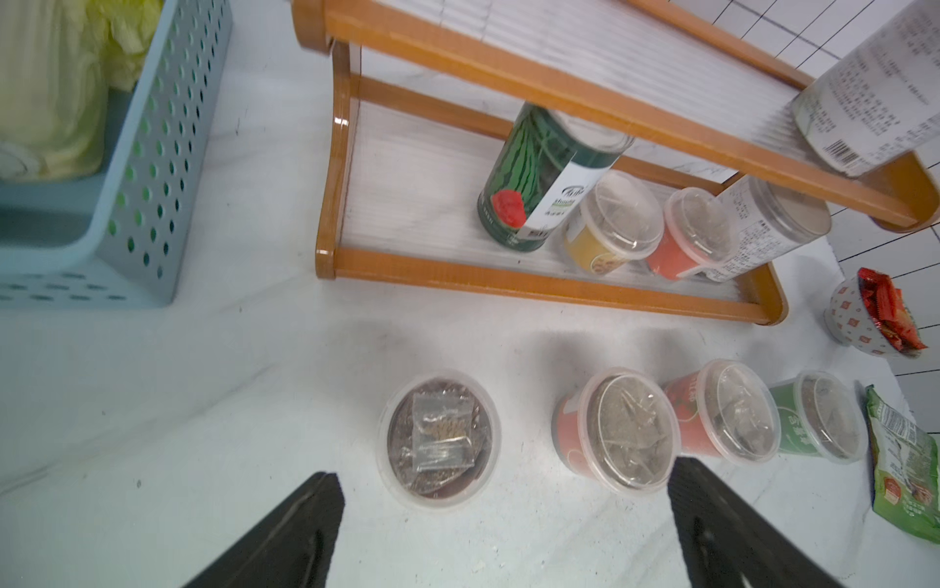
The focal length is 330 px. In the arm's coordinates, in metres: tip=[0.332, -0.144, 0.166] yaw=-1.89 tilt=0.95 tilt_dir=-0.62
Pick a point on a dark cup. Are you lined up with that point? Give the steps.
Dark cup: at (438, 439)
Spot straight below the gripper: (417, 468)
Error right in the picture ≈ 0.010 m
Error up in the picture ≈ 0.013 m
Picture right, in the arm's axes = (cos(yaw), sin(yaw)) = (cos(-1.89), sin(-1.89)) = (-0.314, -0.949)
Picture up, in the arm's axes = (-sin(yaw), cos(yaw)) = (0.949, -0.314)
Move = error right × picture right + error up × picture up = 0.010 × (-0.314, -0.949) + 0.013 × (0.949, -0.314) = (0.009, -0.014) m
New position = tip + move = (0.332, -0.144) + (0.009, -0.014) = (0.341, -0.158) m
Length of the move = √(0.009² + (-0.014)²) = 0.017 m
Lined up (within 0.02 m)? 0.017 < 0.02, so yes
